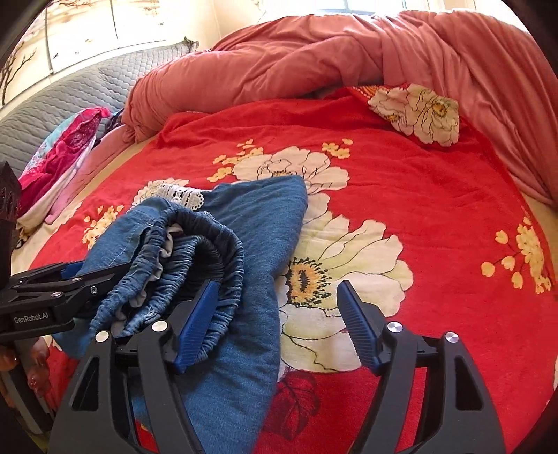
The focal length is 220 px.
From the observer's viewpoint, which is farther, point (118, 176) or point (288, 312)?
point (118, 176)

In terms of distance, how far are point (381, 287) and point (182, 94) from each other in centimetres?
63.0

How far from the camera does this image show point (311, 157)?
0.272m

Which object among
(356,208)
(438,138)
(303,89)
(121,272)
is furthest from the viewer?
(303,89)

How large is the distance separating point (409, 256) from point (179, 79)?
652 mm

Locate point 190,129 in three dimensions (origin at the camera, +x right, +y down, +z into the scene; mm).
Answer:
(-204, -238, 437)

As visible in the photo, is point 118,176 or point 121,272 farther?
point 118,176

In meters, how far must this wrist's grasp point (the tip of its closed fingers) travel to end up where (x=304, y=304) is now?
0.021

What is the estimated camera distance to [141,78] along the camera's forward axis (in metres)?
0.532

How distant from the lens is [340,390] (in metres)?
0.088

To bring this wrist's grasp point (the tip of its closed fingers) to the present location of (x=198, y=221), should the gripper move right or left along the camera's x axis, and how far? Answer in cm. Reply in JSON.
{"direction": "left", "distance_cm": 4.9}

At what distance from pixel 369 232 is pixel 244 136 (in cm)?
31.1

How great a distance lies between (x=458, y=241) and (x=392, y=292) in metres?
0.090

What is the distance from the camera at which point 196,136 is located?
0.426 m

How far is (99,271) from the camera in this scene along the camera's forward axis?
0.104 m

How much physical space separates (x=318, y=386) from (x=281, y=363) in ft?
0.085

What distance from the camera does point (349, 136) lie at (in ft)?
1.008

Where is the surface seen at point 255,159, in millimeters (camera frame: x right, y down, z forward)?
(-30, -102, 296)

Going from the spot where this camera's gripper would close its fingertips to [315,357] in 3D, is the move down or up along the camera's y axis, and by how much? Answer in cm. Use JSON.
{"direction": "down", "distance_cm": 3.6}

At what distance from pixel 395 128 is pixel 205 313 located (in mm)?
358

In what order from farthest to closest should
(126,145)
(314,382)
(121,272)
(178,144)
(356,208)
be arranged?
(126,145), (178,144), (356,208), (121,272), (314,382)

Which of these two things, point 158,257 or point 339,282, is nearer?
point 158,257

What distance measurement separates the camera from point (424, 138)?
24.1cm

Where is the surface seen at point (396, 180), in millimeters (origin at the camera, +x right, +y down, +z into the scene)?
(135, -56, 212)

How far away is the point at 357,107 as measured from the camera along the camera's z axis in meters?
0.317

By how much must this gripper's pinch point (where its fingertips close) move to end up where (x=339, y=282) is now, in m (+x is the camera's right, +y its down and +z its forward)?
(0.042, -0.001, 0.012)

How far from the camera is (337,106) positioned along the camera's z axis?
332 millimetres
